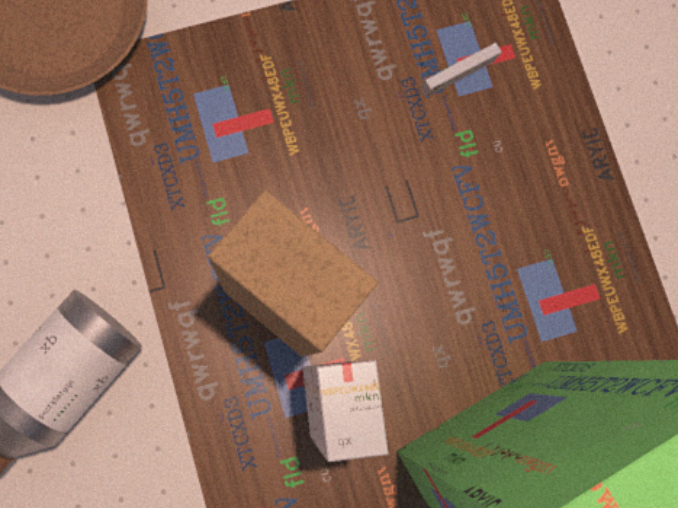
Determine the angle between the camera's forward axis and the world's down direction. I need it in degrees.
Around 12 deg.
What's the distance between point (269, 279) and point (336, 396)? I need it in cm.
Around 8 cm.
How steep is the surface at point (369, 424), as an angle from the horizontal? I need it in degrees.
Around 0 deg.
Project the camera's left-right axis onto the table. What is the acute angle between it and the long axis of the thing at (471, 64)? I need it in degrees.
Around 29 deg.
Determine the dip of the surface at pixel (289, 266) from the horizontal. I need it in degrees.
Around 0 deg.
